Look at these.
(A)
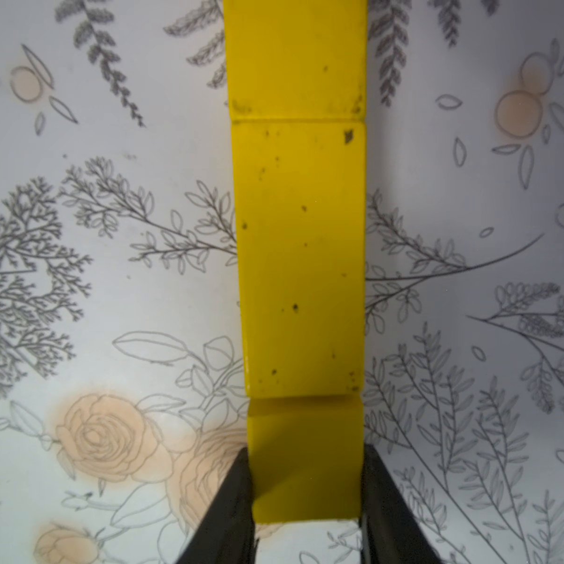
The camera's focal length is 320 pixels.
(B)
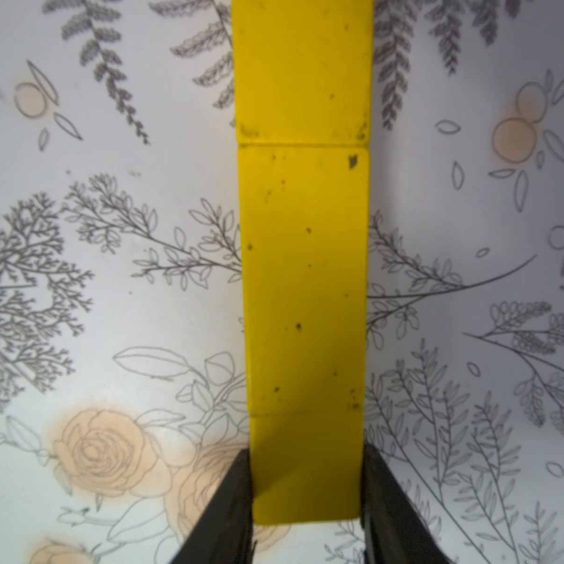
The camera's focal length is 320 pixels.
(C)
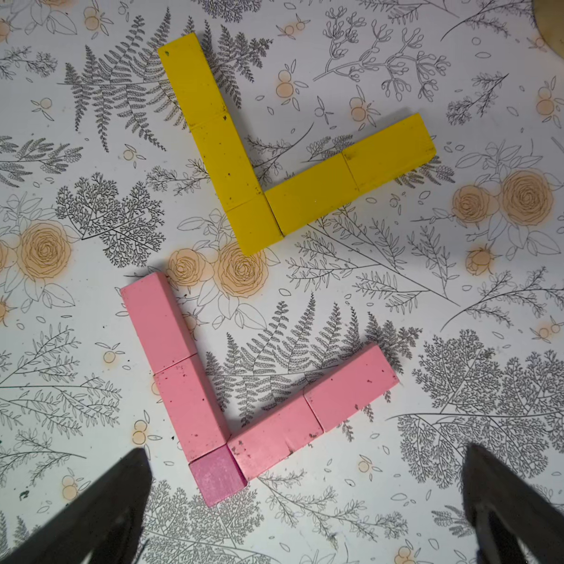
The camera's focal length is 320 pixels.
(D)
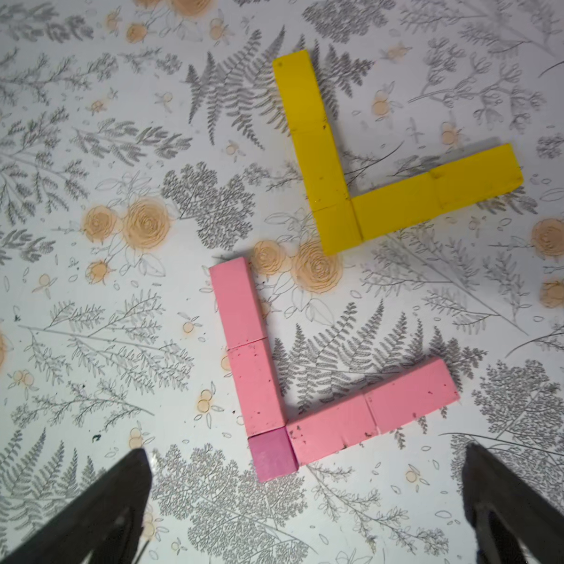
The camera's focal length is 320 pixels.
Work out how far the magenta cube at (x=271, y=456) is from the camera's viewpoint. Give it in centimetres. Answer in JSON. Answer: {"value_cm": 22.9}
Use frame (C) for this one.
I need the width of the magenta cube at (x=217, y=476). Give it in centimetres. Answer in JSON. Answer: {"value_cm": 3.0}
